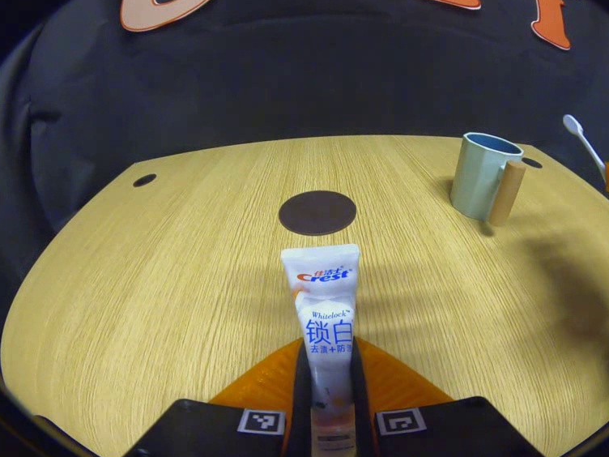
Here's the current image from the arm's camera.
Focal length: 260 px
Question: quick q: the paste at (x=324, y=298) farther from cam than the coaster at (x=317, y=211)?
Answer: No.

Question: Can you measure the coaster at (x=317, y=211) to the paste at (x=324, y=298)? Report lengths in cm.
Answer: 17.7 centimetres.

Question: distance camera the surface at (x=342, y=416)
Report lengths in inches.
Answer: 3.8 inches.

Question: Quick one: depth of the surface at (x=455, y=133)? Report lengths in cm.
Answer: 48.4 centimetres.

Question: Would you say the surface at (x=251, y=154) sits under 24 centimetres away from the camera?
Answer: No.

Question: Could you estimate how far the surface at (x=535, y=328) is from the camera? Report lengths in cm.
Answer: 13.7 centimetres.

